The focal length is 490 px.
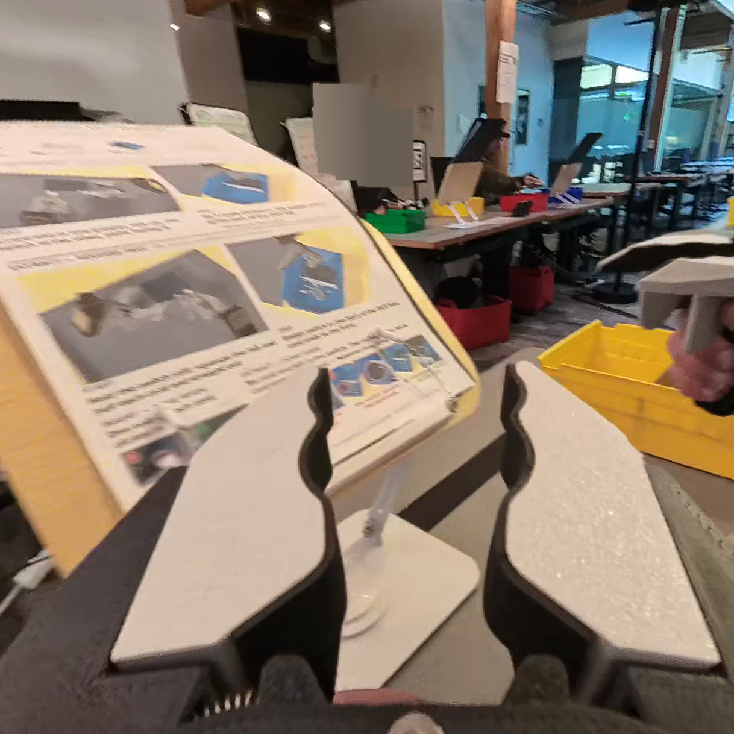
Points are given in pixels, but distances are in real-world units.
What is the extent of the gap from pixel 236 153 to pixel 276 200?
0.10 metres

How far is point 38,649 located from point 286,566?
31mm

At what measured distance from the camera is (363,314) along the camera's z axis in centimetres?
42.5

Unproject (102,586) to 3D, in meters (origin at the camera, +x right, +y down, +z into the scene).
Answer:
(-0.037, 0.032, 0.071)

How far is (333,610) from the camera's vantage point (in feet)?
0.24

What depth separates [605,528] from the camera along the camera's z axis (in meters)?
0.07

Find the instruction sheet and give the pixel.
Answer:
[165, 281]

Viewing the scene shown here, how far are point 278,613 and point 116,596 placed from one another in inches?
0.92

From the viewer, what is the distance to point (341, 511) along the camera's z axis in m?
0.55

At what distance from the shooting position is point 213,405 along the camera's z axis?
325 millimetres

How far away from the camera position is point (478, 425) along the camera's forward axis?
69.9cm

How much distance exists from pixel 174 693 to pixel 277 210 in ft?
1.42

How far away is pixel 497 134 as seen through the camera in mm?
2660

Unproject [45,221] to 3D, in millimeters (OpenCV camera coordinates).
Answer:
(-206, -92, 353)

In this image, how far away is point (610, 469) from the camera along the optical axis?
0.275 feet
